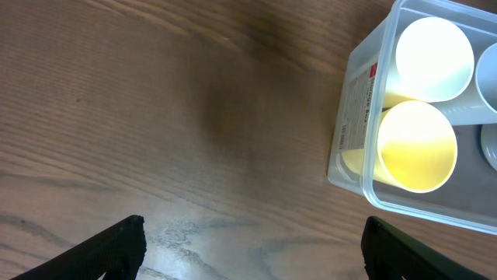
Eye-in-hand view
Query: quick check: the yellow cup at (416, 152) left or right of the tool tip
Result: right
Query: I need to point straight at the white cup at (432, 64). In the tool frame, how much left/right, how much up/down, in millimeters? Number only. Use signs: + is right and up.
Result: [+162, +34]
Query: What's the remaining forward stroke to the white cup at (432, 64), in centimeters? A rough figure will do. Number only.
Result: 16
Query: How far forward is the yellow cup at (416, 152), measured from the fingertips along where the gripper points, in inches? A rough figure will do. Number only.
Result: 5
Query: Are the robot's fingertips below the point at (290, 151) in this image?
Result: yes
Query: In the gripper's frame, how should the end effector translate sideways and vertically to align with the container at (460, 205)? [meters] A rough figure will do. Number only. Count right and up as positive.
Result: [+0.26, -0.14]
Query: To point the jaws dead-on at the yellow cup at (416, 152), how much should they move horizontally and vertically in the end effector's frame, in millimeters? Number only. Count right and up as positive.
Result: [+159, -44]
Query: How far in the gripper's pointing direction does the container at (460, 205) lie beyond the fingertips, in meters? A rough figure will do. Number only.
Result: 0.17
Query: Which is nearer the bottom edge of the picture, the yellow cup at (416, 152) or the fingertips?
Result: the fingertips
